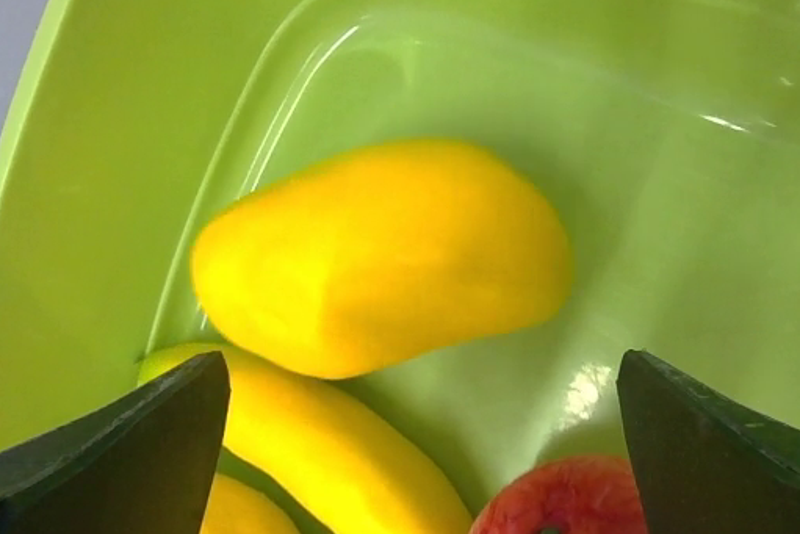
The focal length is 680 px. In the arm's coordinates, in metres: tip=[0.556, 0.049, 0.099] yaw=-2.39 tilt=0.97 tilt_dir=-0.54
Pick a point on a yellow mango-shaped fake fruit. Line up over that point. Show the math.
Yellow mango-shaped fake fruit: at (395, 256)
Going straight down, the gripper lands at: (505, 352)
Gap right in the picture: about -0.014 m
Gap up in the picture: about 0.026 m
Picture right, in the arm's axes = (cos(yaw), sin(yaw)) = (cos(-2.39), sin(-2.39)) = (-0.731, -0.683)
Picture up, in the arm's axes = (-sin(yaw), cos(yaw)) = (0.683, -0.731)
Move = gap right * picture right + gap up * picture up = -0.014 * (-0.731, -0.683) + 0.026 * (0.683, -0.731) = (0.028, -0.009) m
Target = tip + move = (0.556, 0.049) + (0.028, -0.009) = (0.584, 0.040) m
Distance to move = sqrt(0.028^2 + (-0.009)^2) = 0.029 m
Lined up before moving (within 0.02 m)? 0.029 >= 0.02, so no
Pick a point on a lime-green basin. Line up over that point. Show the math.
Lime-green basin: at (774, 83)
Going straight down, the gripper lands at: (505, 352)
Gap right in the picture: about 0.075 m
Gap up in the picture: about 0.069 m
Picture right, in the arm's axes = (cos(yaw), sin(yaw)) = (cos(-2.39), sin(-2.39)) = (-0.731, -0.683)
Picture up, in the arm's axes = (-sin(yaw), cos(yaw)) = (0.683, -0.731)
Move = gap right * picture right + gap up * picture up = 0.075 * (-0.731, -0.683) + 0.069 * (0.683, -0.731) = (-0.008, -0.102) m
Target = tip + move = (0.556, 0.049) + (-0.008, -0.102) = (0.548, -0.053) m
Distance to move = sqrt((-0.008)^2 + (-0.102)^2) = 0.102 m
Lined up before moving (within 0.02 m)? 0.102 >= 0.02, so no
